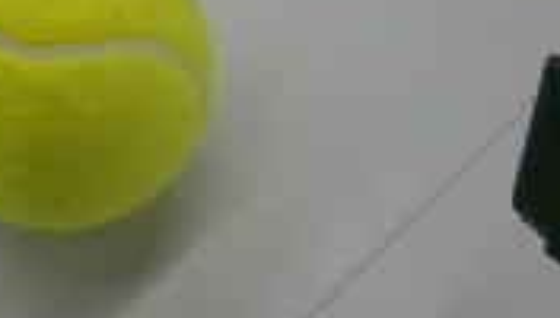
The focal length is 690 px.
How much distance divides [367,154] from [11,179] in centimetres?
9.9

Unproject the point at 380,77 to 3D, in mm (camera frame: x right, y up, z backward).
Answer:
(27, 23, -199)

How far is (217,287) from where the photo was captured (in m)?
0.16

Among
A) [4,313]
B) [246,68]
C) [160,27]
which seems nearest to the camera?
[160,27]

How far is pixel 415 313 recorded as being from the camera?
17.1 centimetres

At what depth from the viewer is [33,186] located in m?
0.12

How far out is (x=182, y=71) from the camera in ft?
0.41

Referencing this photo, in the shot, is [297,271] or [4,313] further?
[297,271]

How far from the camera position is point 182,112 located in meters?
0.13

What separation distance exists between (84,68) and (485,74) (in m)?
0.13

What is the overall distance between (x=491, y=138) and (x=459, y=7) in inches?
1.73

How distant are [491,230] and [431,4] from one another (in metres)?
0.07

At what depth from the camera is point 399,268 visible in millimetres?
175

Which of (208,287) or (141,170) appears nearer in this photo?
(141,170)

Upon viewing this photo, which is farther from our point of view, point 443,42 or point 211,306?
point 443,42

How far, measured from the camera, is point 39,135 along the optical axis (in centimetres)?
11.3

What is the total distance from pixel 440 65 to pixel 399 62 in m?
0.01

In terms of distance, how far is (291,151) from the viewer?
0.598 ft

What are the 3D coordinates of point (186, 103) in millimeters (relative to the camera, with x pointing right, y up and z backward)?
(-18, 10, -129)

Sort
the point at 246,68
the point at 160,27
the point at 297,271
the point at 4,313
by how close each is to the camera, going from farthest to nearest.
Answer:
the point at 246,68, the point at 297,271, the point at 4,313, the point at 160,27

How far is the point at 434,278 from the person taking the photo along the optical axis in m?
0.18

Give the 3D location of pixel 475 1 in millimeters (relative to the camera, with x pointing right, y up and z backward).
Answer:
(58, 48, -220)
